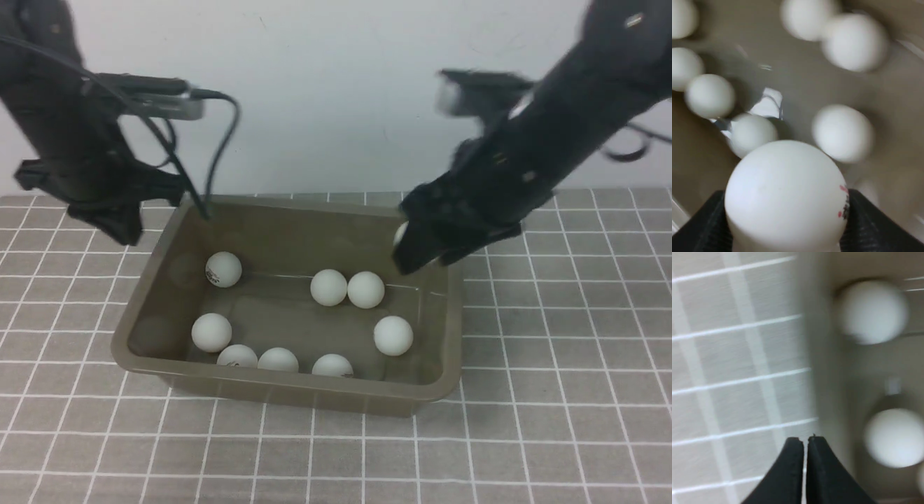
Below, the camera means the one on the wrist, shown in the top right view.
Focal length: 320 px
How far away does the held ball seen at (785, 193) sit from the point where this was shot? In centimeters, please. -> 9.3 centimeters
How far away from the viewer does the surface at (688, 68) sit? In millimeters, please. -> 285 millimeters
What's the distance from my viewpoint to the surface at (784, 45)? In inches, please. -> 11.2 inches
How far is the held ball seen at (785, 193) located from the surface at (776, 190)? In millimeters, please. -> 3 millimeters
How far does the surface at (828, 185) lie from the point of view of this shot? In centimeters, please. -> 9.8 centimeters
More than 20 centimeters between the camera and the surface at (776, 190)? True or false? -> false
